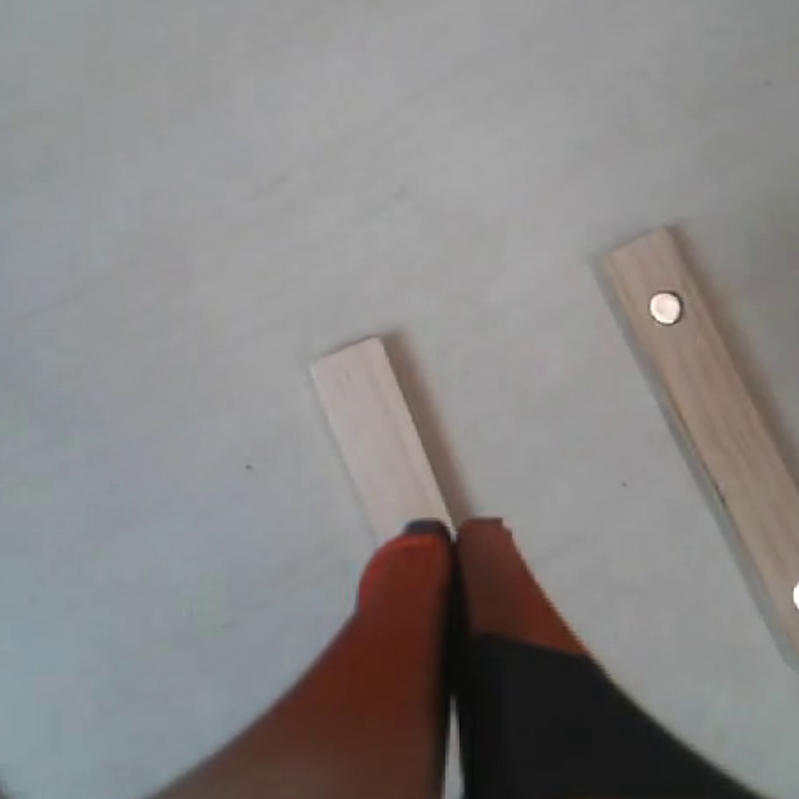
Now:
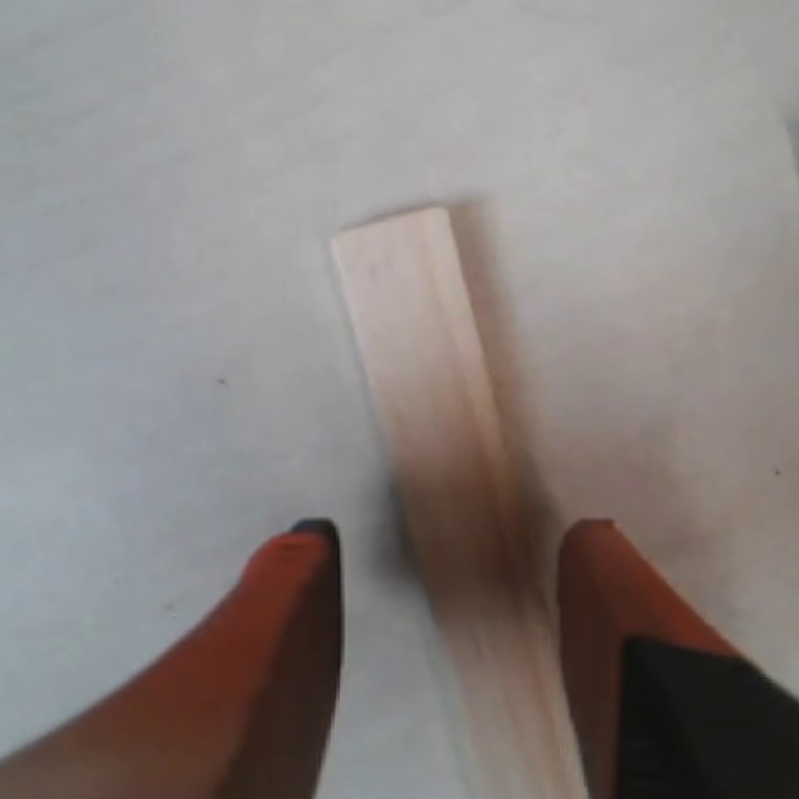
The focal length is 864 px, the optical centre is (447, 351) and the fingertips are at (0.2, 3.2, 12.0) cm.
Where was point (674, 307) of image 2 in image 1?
[535, 383]
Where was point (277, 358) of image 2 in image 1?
[281, 447]
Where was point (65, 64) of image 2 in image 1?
[124, 279]
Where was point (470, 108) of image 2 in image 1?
[387, 274]
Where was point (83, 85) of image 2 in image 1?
[137, 290]
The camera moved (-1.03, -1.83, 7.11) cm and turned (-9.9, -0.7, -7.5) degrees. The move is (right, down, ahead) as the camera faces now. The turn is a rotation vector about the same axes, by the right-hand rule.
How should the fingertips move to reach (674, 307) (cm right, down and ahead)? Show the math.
Same point in image 1: (535, 383)
Lens distortion: small
With the camera's turn undone = (535, 383) rotated by (9.9, 0.7, 7.5) degrees = (551, 245)
Disparity in x = 551 - 674 = -123 px
Pixels from centre = 551 - 447 = 104 px
Depth = (focal length · move right - pixels from centre · move ahead) / disparity = (864 · (-1.03) - 104 · 7.11) / (-123) = (-889.92 - 739.44) / (-123) = -1629.36 / (-123) = 13.2 cm
Right of the camera = (x - centre x) · depth / focal length = (674 - 447) · 13.2 / 864 = 3.5 cm
Down from the camera = (y - centre y) · depth / focal length = (307 - 351) · 13.2 / 864 = -0.7 cm
Offset = (right, down, depth) - fingertips = (3.5, -0.7, 13.2) - (0.2, 3.2, 12.0) = (3.3, -3.9, 1.2) cm
Between the fingers? no
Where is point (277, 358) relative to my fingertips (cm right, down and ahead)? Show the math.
Same point in image 1: (281, 447)
Lens distortion: small
With the camera's turn undone = (281, 447) rotated by (9.9, 0.7, 7.5) degrees = (291, 276)
Disparity in y = 276 - 358 = -82 px
Pixels from centre = 276 - 351 = -75 px
Depth = (focal length · move down - pixels from centre · move ahead) / disparity = (864 · (-1.83) - (-75) · 7.11) / (-82) = (-1581.12 - (-533.25)) / (-82) = -1047.87 / (-82) = 12.8 cm
Right of the camera = (x - centre x) · depth / focal length = (277 - 447) · 12.8 / 864 = -2.5 cm
Down from the camera = (y - centre y) · depth / focal length = (358 - 351) · 12.8 / 864 = 0.1 cm
Offset = (right, down, depth) - fingertips = (-2.5, 0.1, 12.8) - (0.2, 3.2, 12.0) = (-2.7, -3.1, 0.8) cm
Between the fingers? no
